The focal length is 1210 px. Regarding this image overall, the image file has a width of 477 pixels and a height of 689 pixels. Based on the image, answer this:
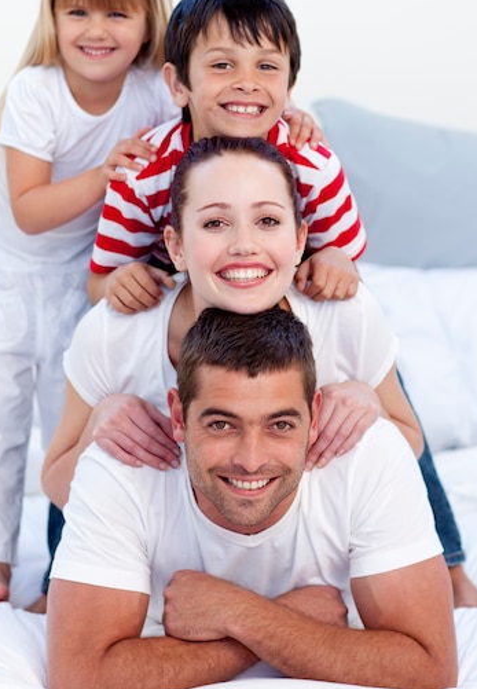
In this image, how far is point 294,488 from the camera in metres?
1.52

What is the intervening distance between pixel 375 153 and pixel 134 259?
115 cm

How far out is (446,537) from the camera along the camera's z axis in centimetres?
194

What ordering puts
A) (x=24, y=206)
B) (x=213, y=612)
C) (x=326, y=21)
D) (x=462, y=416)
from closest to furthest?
1. (x=213, y=612)
2. (x=24, y=206)
3. (x=462, y=416)
4. (x=326, y=21)

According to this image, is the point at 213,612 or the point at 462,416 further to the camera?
the point at 462,416

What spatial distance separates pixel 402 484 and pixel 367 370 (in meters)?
0.21

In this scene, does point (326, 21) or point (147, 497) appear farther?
point (326, 21)

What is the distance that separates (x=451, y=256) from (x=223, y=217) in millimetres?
1320

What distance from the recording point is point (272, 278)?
4.97 feet

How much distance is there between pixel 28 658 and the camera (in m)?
1.59

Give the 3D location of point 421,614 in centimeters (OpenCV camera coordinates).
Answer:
(22, 33, 149)

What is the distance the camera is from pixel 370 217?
9.12 feet

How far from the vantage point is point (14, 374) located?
6.93 feet

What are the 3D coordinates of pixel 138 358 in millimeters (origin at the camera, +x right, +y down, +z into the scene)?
(-140, 19, 1693)

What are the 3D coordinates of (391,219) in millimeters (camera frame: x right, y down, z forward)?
(348, -286, 2771)

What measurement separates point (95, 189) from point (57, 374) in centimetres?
42

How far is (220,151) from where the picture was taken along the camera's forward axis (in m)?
1.58

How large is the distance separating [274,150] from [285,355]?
30cm

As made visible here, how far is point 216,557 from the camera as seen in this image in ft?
5.22

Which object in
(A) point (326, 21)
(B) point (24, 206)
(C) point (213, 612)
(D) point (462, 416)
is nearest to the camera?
(C) point (213, 612)

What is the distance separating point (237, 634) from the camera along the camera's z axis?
1.49 metres

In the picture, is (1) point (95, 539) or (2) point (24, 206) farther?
(2) point (24, 206)

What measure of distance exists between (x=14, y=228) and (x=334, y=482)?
815mm
